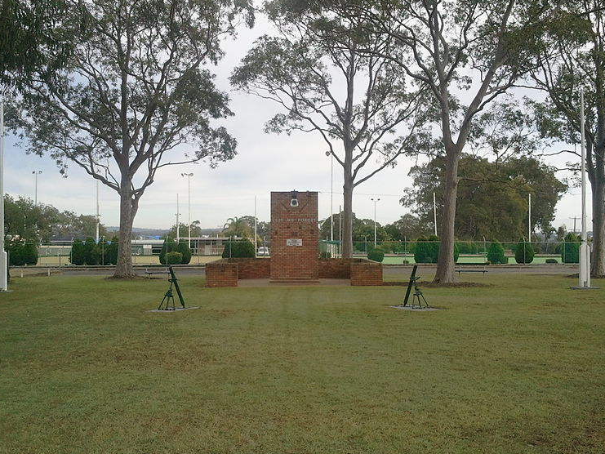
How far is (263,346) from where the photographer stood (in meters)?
9.04

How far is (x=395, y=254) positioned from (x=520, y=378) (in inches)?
1686

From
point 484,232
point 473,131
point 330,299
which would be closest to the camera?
point 330,299

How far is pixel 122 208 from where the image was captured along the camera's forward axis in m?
27.4

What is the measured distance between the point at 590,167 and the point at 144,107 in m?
20.3

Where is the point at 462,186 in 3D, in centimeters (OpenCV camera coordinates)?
(1666, -421, 6218)

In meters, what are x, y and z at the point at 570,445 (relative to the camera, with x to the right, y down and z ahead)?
(2.08, 1.70, 4.66)

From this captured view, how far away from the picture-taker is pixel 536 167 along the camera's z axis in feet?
79.7

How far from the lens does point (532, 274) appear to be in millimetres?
29827

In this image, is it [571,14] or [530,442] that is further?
[571,14]

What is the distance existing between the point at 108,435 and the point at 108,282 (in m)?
20.8

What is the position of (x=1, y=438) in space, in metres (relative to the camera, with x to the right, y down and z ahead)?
(-2.49, 1.75, 4.89)

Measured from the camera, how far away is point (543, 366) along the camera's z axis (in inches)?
297

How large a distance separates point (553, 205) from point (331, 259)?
52765 millimetres

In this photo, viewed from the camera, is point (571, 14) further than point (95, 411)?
Yes

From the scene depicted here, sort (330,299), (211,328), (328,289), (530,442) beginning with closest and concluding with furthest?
(530,442) < (211,328) < (330,299) < (328,289)

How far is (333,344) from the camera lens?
919cm

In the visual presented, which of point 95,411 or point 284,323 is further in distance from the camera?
point 284,323

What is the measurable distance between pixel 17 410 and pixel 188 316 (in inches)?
279

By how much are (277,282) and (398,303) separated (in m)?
8.44

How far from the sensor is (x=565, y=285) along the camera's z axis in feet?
72.8

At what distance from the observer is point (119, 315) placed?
13069 millimetres

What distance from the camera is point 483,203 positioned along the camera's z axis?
62732 millimetres
